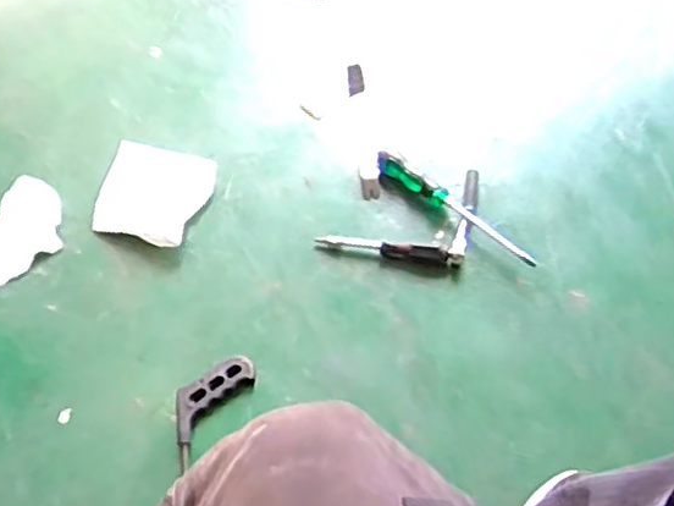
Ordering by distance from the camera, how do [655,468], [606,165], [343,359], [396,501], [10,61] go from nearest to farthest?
[396,501] → [655,468] → [343,359] → [606,165] → [10,61]

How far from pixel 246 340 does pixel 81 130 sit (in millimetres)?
402

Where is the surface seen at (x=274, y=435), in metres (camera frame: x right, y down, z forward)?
(-0.042, 0.121, 0.497)

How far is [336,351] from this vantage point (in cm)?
91.9

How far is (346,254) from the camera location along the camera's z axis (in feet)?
3.25

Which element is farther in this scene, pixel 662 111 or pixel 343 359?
pixel 662 111

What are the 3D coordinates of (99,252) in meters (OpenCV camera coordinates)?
(-0.310, 0.000, 1.001)

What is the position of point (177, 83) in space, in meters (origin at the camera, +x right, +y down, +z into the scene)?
(-0.235, -0.249, 1.138)

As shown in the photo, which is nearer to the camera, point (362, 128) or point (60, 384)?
point (60, 384)

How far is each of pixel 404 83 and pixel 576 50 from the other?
0.30 m

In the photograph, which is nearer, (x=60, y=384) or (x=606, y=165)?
(x=60, y=384)

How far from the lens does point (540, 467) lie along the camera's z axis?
81.1cm

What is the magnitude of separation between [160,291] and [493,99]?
55.3cm

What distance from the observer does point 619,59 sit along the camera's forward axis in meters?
1.16

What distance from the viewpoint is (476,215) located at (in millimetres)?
1002

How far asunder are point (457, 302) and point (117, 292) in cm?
43.4

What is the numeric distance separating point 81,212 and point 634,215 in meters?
0.74

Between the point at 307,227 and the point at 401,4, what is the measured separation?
41.8cm

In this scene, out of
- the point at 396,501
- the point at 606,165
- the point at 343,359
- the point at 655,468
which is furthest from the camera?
the point at 606,165

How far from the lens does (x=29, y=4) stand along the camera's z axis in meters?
1.21

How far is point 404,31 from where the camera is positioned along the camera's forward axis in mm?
1166

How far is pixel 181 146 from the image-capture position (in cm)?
107.7

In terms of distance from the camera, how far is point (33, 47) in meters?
1.17
